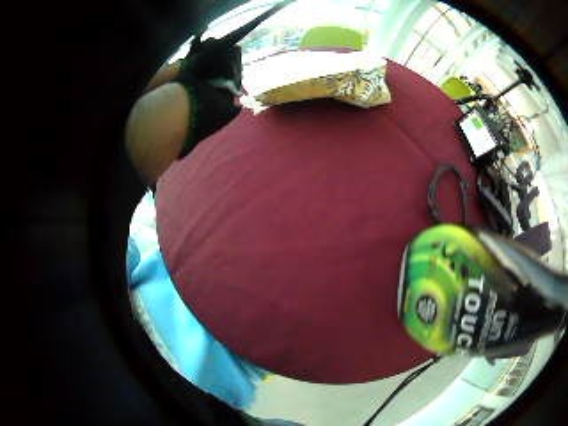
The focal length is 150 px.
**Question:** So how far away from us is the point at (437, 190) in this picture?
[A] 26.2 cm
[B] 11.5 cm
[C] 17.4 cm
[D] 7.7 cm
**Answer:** C

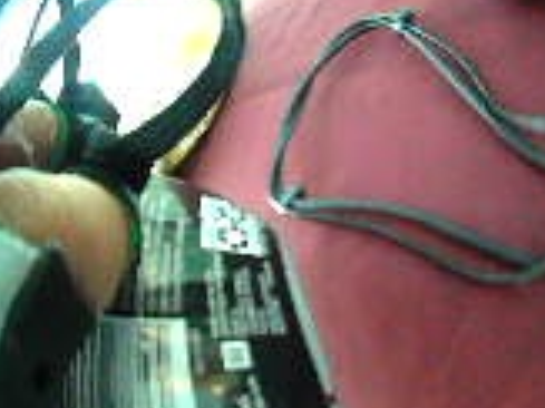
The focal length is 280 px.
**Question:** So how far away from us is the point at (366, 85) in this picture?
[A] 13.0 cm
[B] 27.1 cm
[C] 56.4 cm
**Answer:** A

